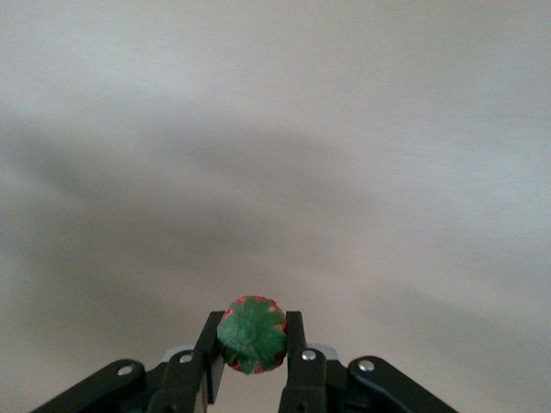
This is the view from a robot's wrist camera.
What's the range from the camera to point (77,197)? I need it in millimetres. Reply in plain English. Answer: Looking through the camera, point (77,197) is about 328mm away.
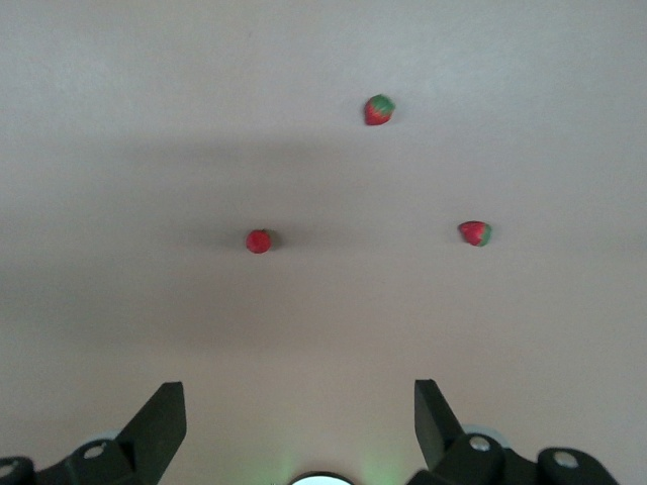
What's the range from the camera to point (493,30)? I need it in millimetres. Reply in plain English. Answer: Looking through the camera, point (493,30) is about 425mm away.
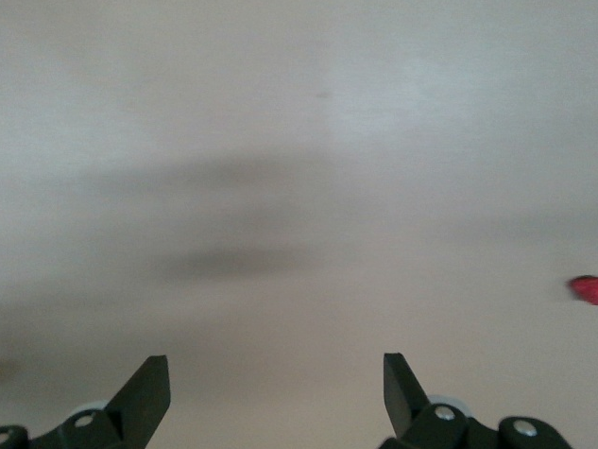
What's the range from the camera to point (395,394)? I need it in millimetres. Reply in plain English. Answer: Looking through the camera, point (395,394) is about 128mm away.
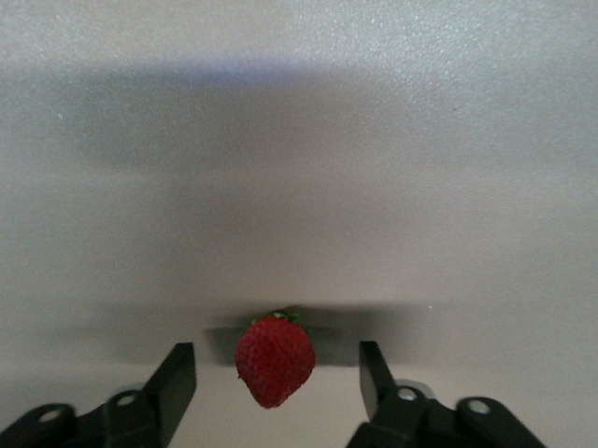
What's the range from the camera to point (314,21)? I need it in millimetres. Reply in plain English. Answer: Looking through the camera, point (314,21) is about 109mm away.
